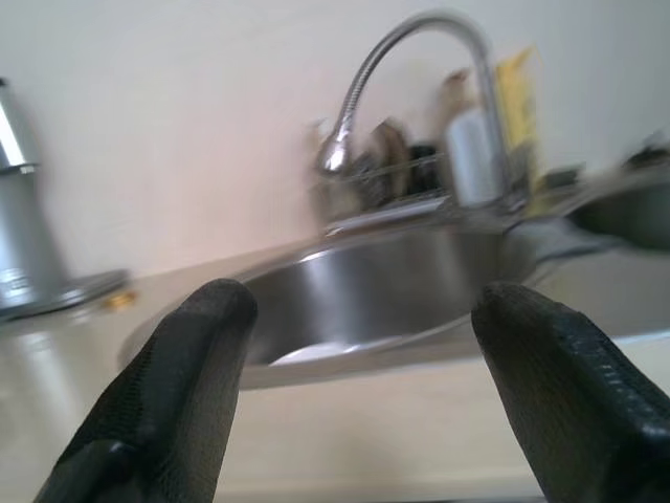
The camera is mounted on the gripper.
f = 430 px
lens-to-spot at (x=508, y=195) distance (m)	0.533
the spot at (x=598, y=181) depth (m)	0.570
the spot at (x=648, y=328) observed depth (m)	0.197
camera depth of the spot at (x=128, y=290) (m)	0.730
